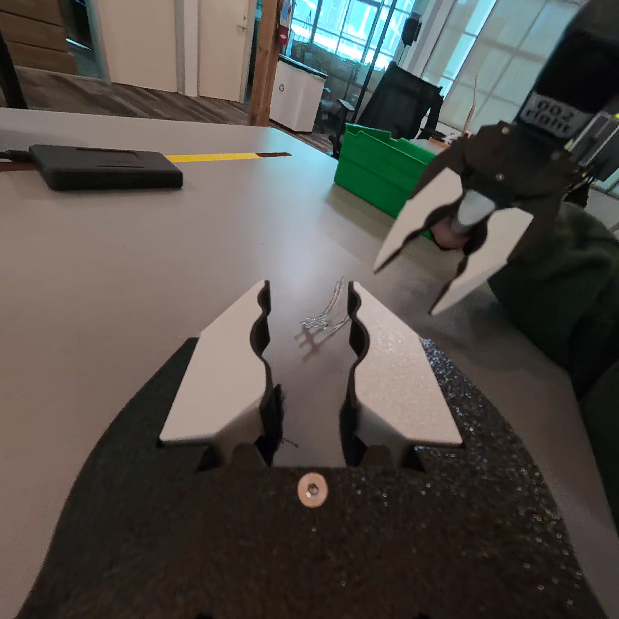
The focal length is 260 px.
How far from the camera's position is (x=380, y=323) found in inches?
3.97

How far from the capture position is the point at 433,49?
190.92 inches

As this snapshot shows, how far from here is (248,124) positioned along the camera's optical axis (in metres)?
3.29

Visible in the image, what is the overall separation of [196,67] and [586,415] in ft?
16.41

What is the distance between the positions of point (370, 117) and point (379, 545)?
2.31 meters

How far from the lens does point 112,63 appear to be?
9.404 ft

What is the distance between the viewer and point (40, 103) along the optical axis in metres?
2.00

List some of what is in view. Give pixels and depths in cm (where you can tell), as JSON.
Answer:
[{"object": "yellow strip", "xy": [214, 156], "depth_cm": 45.1}, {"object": "grey table", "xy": [167, 268], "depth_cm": 22.7}, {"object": "flat black case", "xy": [103, 171], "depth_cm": 26.7}, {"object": "green bin", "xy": [378, 174], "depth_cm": 48.7}, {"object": "clear plastic fork", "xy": [316, 324]}]

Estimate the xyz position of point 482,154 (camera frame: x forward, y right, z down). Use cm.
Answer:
(20.5, 13.7, -12.2)

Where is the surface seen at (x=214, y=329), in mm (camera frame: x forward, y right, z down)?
(97, -35, 8)

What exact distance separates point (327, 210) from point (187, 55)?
452.9 centimetres

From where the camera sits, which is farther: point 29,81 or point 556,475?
point 29,81

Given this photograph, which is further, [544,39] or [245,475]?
[544,39]

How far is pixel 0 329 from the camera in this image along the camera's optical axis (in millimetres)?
151

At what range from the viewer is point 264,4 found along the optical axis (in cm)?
259.1

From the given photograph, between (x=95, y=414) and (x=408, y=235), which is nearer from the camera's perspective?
(x=95, y=414)

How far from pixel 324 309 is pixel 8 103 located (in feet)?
6.71

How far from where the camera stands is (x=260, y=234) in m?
0.32
